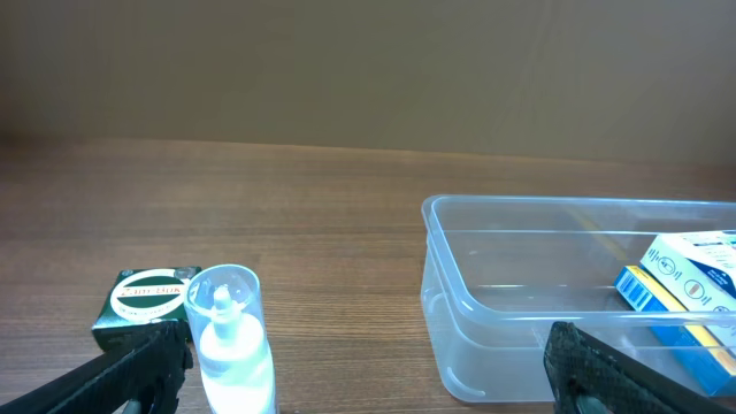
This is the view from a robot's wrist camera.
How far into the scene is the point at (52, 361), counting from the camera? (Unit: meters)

Approximately 0.263 m.

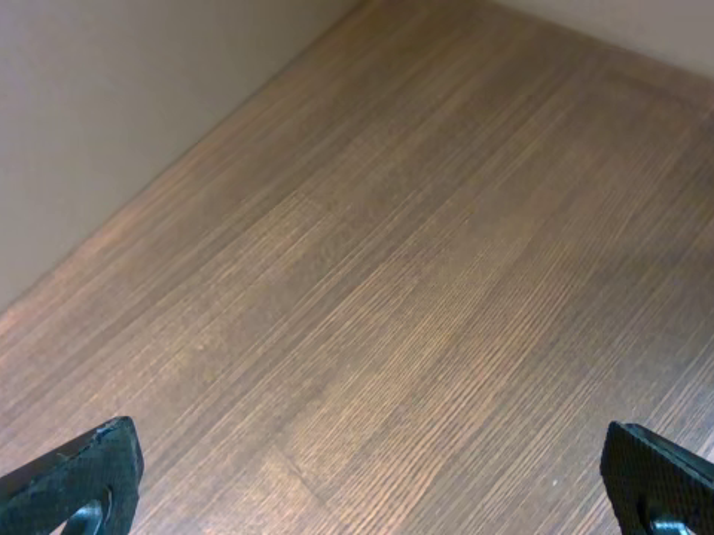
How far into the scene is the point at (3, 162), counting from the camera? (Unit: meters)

Approximately 0.392 m.

